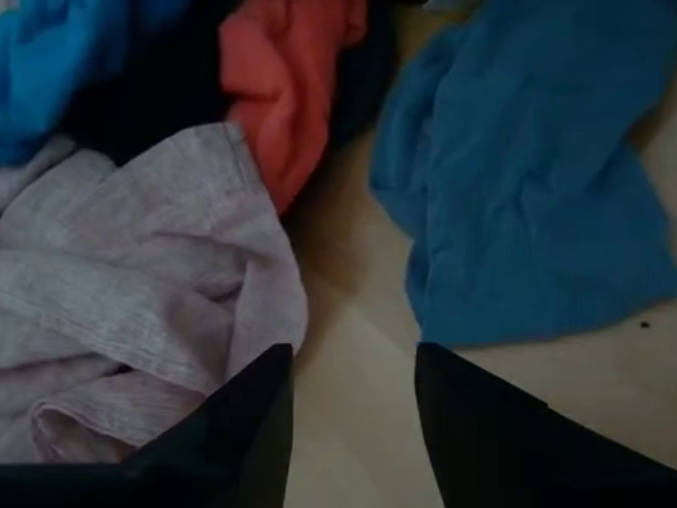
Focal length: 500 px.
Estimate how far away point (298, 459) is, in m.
0.209
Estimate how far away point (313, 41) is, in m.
0.216
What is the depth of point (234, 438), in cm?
6.4
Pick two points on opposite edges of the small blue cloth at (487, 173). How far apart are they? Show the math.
Real size ≈ 9.7 cm
Edges: (371, 174), (644, 172)
Apparent size = sqrt((644 - 371)^2 + (174 - 172)^2) = 273 px
